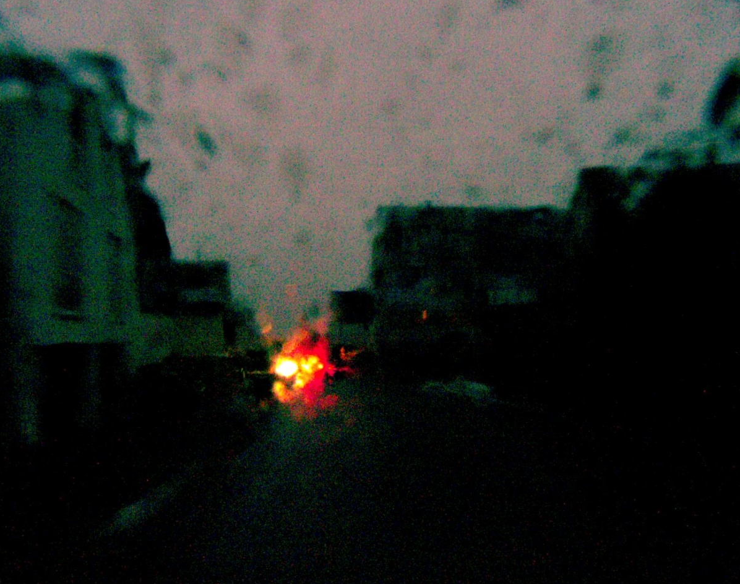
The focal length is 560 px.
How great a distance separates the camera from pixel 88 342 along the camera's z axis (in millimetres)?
12323

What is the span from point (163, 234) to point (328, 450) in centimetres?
1821

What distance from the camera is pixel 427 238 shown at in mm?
45171

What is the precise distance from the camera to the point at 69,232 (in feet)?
38.7

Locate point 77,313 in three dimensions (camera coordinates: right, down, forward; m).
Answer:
(-6.33, 0.46, 12.13)

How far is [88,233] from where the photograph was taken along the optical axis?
12637 mm

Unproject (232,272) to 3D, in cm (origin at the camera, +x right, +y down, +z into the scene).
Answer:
(-1270, -177, 5253)

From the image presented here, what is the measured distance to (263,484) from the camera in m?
7.54

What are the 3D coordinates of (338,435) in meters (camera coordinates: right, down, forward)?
(-0.67, 3.12, 11.96)

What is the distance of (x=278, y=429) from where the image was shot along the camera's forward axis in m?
13.4

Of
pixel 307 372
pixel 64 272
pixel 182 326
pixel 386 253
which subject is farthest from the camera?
pixel 307 372

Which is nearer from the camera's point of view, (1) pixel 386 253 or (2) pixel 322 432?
(2) pixel 322 432

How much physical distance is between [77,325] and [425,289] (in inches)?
1375

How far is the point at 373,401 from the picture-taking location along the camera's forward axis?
69.5ft

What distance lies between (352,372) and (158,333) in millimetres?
17903

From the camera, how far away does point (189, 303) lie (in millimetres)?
47089

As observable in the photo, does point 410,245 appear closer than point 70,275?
No

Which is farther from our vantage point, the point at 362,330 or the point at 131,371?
the point at 362,330

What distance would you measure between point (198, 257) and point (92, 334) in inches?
1637

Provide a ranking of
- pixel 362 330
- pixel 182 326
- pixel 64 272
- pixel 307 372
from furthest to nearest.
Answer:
pixel 362 330 → pixel 307 372 → pixel 182 326 → pixel 64 272

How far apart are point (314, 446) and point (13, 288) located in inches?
227

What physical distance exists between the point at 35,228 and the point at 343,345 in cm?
5993

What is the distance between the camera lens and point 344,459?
9.21 metres
